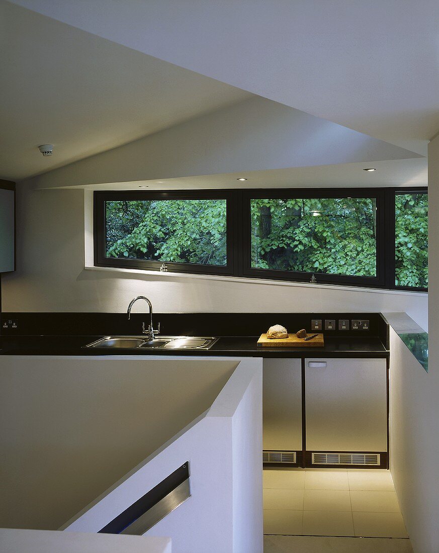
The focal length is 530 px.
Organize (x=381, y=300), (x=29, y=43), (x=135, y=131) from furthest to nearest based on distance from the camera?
(x=381, y=300) → (x=135, y=131) → (x=29, y=43)

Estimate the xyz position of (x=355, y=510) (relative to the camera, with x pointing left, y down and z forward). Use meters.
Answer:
(-0.87, 1.49, 3.40)

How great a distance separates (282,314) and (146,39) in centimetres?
334

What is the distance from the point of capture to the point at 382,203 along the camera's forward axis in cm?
437

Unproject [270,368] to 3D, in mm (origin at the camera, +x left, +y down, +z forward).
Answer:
(-385, 689, 3998)

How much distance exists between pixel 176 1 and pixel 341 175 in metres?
2.59

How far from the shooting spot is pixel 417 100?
5.29 feet

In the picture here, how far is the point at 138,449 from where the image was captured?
2.95 metres

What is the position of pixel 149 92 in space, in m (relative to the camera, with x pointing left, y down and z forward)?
(0.37, -0.98, 2.85)

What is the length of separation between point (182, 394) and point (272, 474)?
141cm

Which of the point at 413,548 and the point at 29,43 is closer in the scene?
the point at 29,43

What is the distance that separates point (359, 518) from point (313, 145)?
231cm

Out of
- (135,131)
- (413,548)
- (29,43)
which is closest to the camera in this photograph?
(29,43)

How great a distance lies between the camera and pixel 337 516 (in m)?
3.32

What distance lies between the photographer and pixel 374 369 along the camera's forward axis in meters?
3.90

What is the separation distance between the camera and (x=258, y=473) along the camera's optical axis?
2711 mm

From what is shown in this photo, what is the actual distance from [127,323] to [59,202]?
123 cm

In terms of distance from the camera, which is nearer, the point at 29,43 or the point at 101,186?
the point at 29,43

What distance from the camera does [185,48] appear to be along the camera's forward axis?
1408mm

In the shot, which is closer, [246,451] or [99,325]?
[246,451]

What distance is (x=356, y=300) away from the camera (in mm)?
4395

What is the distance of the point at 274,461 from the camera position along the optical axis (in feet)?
13.2

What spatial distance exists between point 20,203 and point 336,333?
2975 mm
